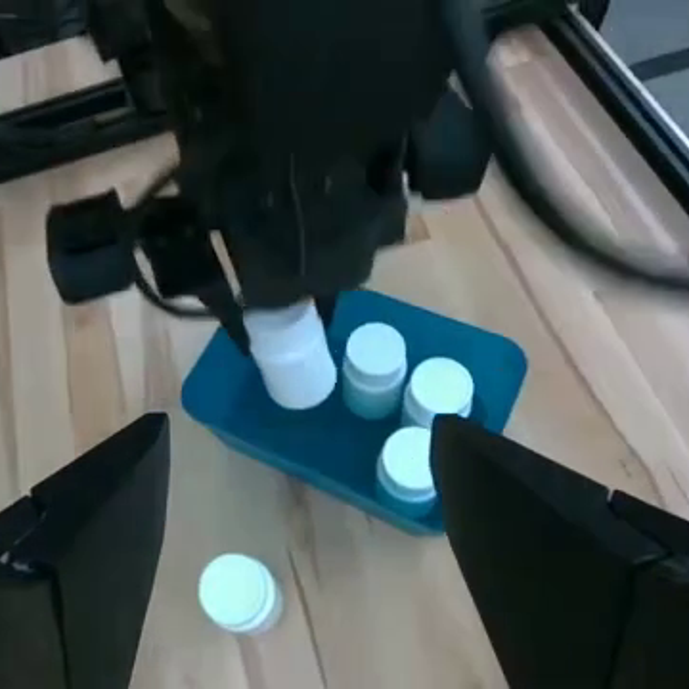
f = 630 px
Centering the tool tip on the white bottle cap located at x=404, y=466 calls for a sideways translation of 2.8 in to the right.
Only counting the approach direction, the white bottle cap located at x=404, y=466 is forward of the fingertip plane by 7.9 in.
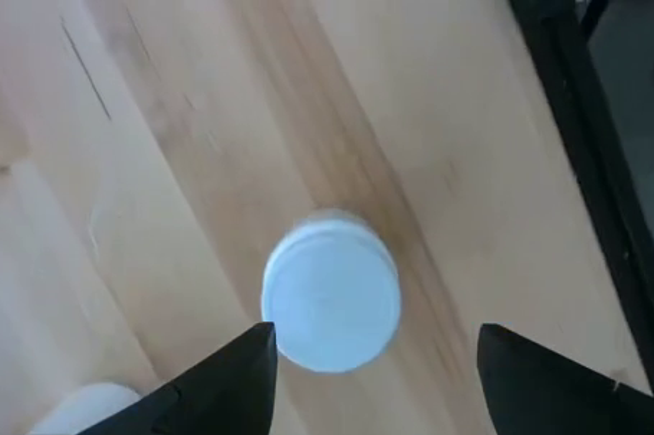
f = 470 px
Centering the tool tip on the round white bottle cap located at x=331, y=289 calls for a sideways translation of 0.5 in to the left.
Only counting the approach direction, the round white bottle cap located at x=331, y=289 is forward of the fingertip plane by 0.4 in.
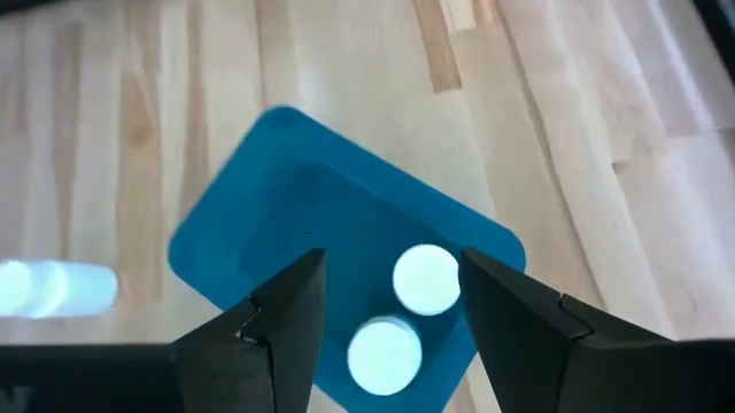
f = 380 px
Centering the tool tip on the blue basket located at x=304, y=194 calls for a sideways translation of 2.3 in to the left.
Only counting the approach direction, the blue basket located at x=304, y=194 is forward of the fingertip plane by 7.3 in.
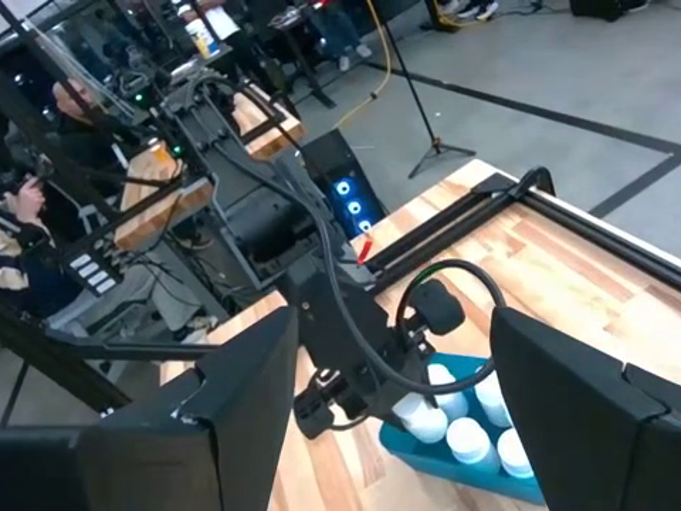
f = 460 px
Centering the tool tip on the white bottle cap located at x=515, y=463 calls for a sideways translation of 5.1 in to the right.
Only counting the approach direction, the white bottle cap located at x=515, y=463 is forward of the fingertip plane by 9.0 in.
